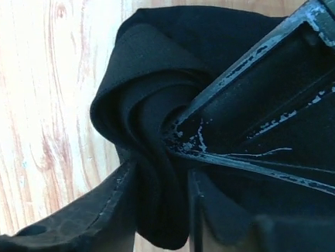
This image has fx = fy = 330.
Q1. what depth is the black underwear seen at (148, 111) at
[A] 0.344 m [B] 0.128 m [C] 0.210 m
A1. [B]

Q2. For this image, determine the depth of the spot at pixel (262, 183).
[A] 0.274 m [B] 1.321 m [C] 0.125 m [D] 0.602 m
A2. [C]

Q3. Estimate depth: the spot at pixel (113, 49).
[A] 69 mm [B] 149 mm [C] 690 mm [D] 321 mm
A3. [B]

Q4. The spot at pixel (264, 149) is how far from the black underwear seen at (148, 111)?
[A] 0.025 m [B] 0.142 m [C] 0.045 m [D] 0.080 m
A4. [C]

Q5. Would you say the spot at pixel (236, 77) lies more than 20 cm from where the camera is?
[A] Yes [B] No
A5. [B]

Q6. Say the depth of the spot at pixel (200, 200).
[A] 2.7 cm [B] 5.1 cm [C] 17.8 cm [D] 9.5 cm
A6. [D]

